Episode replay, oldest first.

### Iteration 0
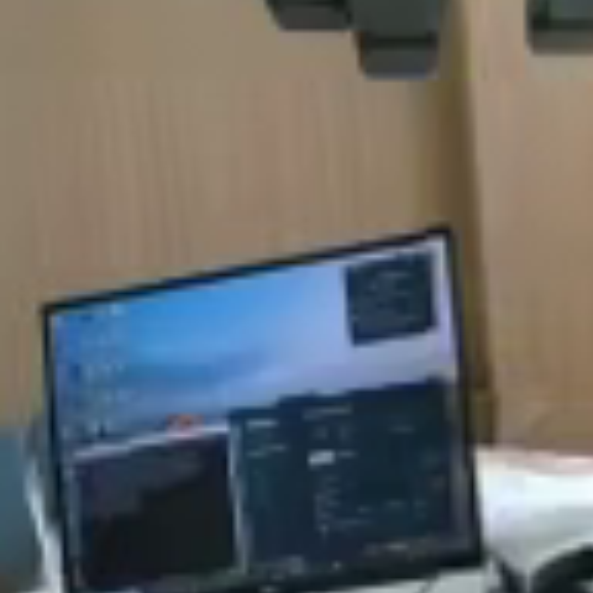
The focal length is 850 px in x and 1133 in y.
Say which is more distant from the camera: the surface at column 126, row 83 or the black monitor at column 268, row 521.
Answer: The surface at column 126, row 83

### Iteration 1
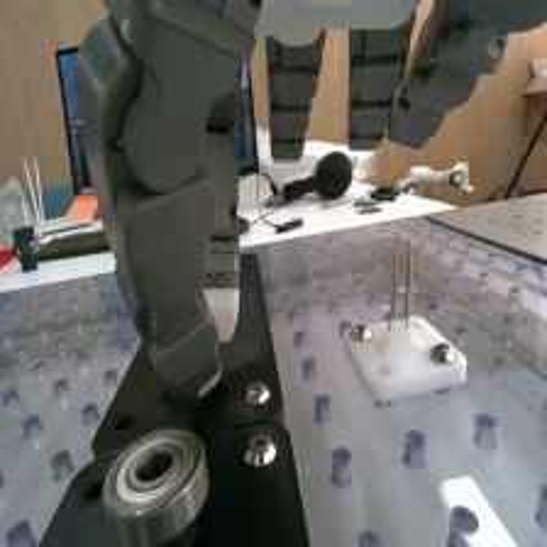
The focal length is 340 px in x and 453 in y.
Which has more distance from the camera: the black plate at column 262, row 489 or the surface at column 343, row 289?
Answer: The surface at column 343, row 289
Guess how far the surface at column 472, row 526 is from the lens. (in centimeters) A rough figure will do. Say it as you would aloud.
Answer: Nine centimetres
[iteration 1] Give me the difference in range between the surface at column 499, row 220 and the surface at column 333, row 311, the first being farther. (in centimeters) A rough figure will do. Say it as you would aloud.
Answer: Twelve centimetres
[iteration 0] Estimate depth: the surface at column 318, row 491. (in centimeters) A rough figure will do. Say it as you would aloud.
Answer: One hundred six centimetres

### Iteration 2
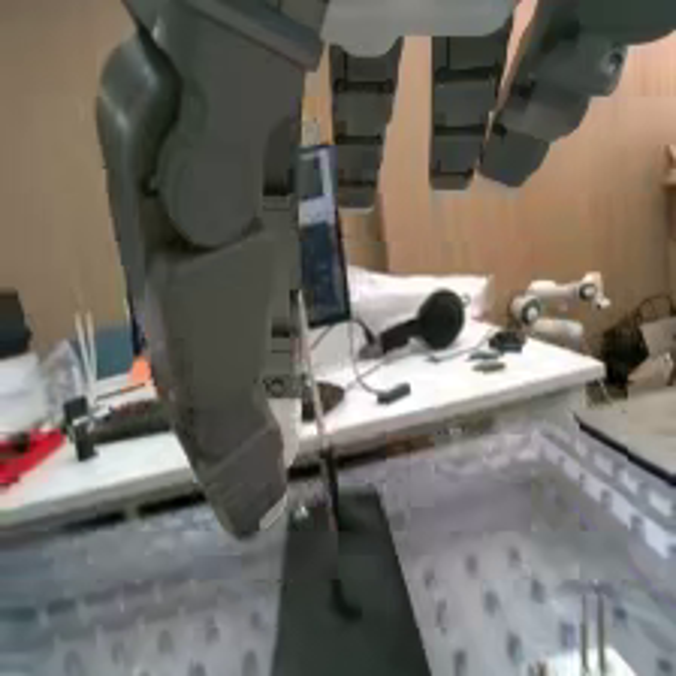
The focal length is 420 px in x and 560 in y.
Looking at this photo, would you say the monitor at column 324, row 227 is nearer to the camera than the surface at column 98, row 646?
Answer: Nope
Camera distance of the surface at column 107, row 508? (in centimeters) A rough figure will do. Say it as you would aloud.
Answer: Sixty-four centimetres
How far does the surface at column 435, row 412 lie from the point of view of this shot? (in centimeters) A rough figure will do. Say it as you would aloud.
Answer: Sixty-five centimetres
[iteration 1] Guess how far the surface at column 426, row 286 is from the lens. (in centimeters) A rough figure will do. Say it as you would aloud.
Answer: Twenty-one centimetres
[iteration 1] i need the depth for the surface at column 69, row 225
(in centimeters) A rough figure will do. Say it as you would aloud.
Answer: One hundred twenty centimetres
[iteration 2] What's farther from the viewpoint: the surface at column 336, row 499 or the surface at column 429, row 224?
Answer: The surface at column 429, row 224
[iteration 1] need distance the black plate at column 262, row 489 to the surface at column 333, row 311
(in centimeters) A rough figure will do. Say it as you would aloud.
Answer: Twelve centimetres
